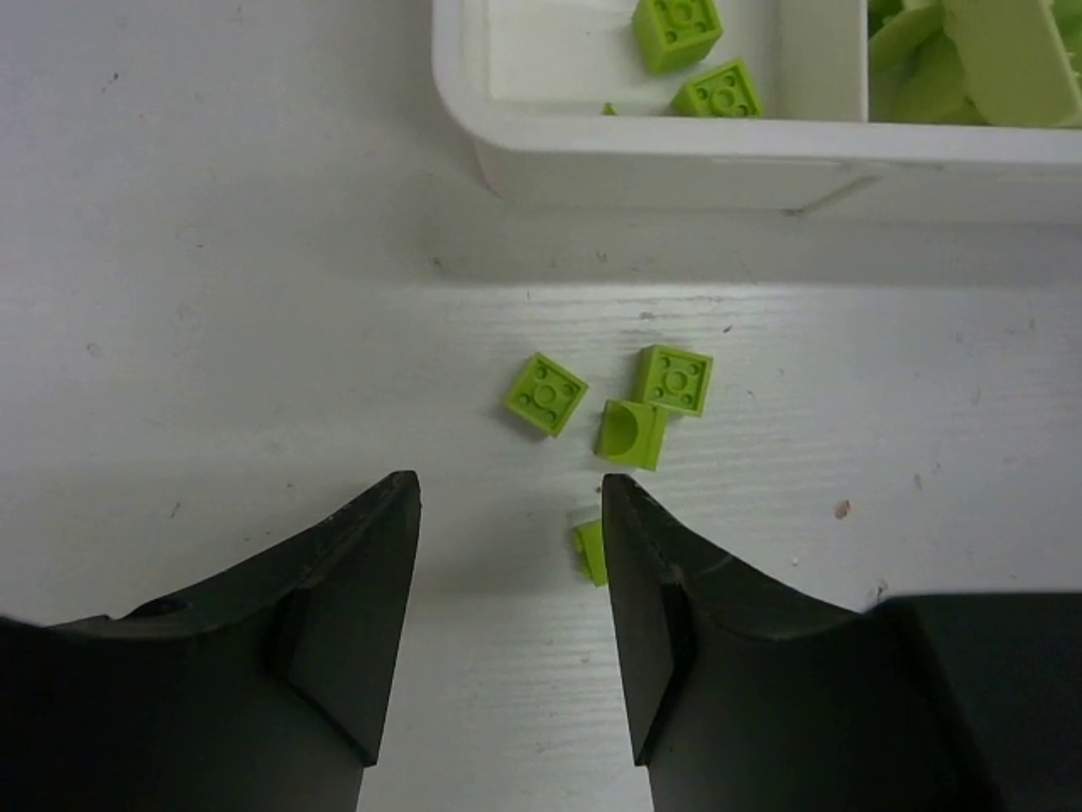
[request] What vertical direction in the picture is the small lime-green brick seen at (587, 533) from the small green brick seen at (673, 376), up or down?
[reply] down
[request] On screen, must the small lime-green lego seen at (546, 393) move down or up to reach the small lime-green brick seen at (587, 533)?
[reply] down
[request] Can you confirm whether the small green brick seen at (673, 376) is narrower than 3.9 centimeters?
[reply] yes
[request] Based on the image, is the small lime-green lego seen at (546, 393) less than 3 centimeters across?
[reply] yes
